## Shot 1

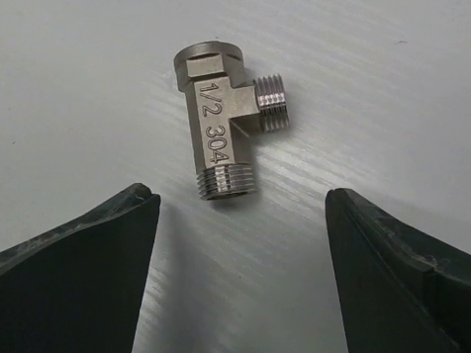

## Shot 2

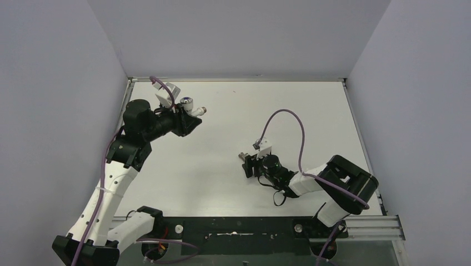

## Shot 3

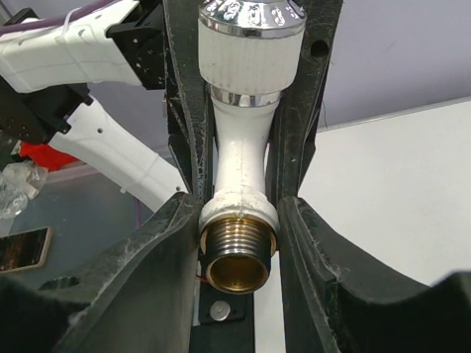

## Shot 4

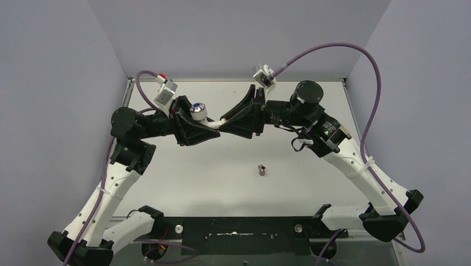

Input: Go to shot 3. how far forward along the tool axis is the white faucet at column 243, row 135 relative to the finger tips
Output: Roughly 2.9 cm.
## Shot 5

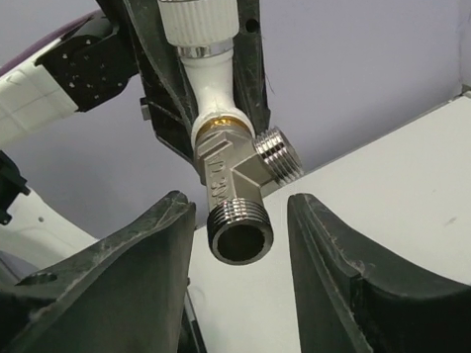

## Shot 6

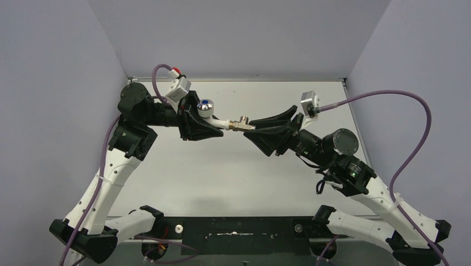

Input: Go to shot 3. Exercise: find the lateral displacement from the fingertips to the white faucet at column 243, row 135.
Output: Maybe 0.1 cm to the right.
